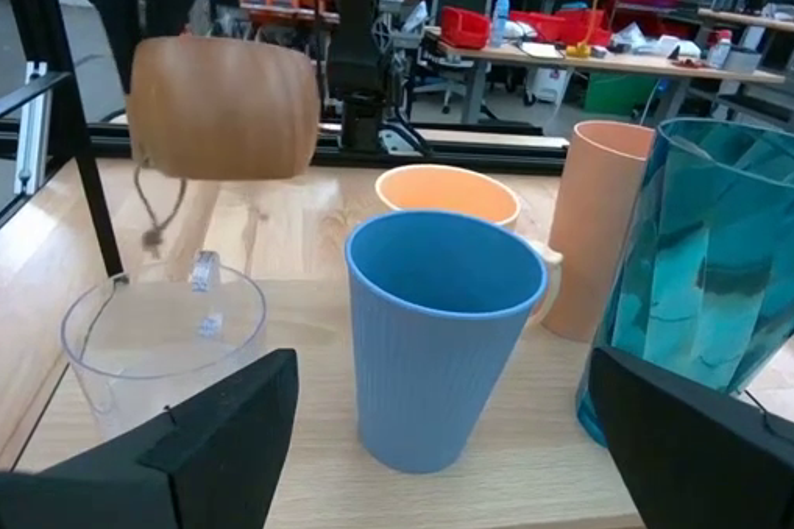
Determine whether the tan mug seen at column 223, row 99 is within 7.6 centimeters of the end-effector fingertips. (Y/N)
N
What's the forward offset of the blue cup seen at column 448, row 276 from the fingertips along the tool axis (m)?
0.138 meters
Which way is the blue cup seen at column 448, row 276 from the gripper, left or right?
right
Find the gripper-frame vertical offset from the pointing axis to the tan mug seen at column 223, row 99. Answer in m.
0.053 meters up
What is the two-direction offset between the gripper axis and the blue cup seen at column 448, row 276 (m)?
0.015 meters to the right / 0.030 meters down
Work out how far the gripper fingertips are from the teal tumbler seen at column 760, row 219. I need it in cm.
14.0 centimeters
